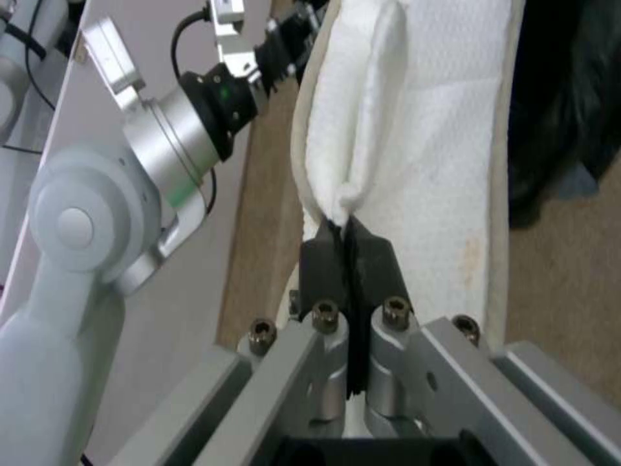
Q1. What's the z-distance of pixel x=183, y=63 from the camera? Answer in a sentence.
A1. The distance from the camera to pixel x=183, y=63 is 0.726 metres.

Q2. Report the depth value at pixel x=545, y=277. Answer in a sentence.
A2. Measured from the camera, pixel x=545, y=277 is 0.436 metres away.

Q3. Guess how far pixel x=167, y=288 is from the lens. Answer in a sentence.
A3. Pixel x=167, y=288 sits 0.693 metres from the camera.

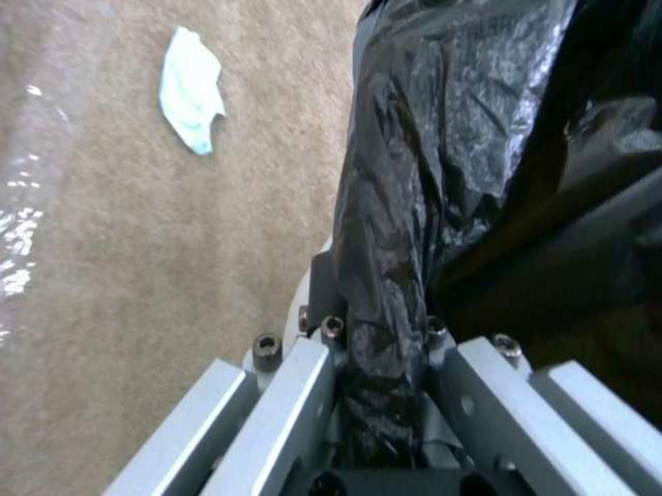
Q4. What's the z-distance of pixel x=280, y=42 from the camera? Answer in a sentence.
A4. The distance from the camera to pixel x=280, y=42 is 0.548 metres.

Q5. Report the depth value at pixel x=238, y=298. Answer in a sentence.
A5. Measured from the camera, pixel x=238, y=298 is 0.387 metres away.

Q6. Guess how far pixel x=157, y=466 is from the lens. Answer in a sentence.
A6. Pixel x=157, y=466 sits 0.070 metres from the camera.

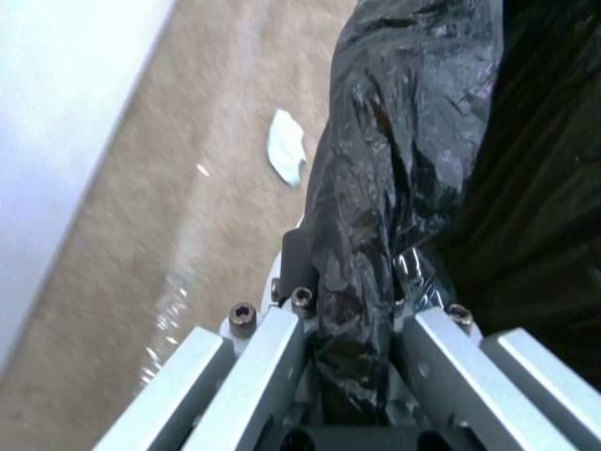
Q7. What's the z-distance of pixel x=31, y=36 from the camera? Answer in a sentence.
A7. The distance from the camera to pixel x=31, y=36 is 0.321 metres.

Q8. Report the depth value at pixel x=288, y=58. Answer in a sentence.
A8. Measured from the camera, pixel x=288, y=58 is 0.760 metres away.

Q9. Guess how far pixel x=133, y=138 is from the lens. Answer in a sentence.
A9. Pixel x=133, y=138 sits 0.538 metres from the camera.

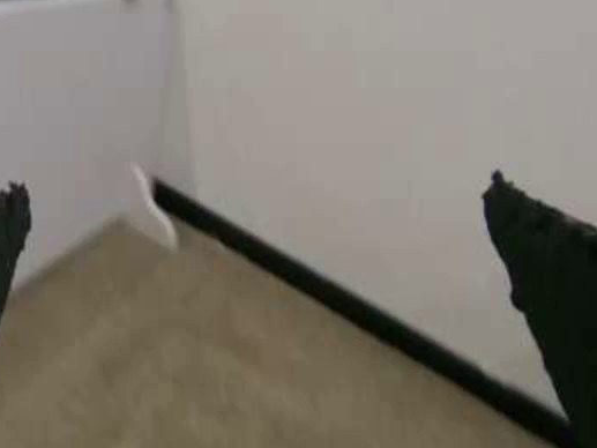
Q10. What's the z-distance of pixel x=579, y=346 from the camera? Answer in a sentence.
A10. The distance from the camera to pixel x=579, y=346 is 0.109 metres.

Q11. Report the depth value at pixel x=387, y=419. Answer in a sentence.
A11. Measured from the camera, pixel x=387, y=419 is 1.083 metres away.

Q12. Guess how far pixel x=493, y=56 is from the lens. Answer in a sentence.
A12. Pixel x=493, y=56 sits 1.068 metres from the camera.

